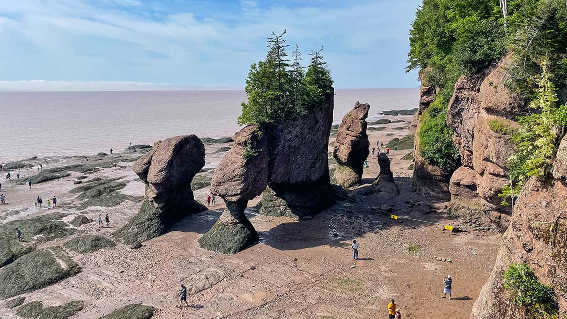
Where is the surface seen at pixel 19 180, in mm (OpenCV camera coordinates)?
(-38923, 3051, 52031)

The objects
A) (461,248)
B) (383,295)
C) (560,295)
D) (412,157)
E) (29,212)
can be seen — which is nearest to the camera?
(560,295)

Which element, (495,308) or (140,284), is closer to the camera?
(495,308)

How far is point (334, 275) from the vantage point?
71.2ft

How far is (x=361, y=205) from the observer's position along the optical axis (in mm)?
32625

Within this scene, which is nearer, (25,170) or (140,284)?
(140,284)

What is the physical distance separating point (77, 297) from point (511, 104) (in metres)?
27.5

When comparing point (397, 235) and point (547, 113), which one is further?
point (397, 235)

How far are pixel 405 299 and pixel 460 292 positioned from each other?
10.5ft

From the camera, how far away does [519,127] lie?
1873cm

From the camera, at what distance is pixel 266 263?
77.0ft

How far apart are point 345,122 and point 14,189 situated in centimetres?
4521

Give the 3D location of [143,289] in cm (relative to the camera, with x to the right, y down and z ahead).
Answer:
(-856, 794, 2161)

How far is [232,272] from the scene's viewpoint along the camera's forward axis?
2264 cm

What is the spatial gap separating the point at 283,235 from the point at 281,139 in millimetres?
7565

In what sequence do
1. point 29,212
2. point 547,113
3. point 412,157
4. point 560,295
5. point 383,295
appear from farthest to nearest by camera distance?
point 412,157
point 29,212
point 383,295
point 547,113
point 560,295

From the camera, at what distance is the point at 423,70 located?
3978cm

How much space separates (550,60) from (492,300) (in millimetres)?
12678

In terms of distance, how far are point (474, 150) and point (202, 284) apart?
19306 mm

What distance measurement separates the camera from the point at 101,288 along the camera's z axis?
22016mm

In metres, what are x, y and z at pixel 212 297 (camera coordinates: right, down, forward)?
(-4.11, 7.99, 20.38)

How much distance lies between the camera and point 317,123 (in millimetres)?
30641

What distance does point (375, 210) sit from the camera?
31.4m
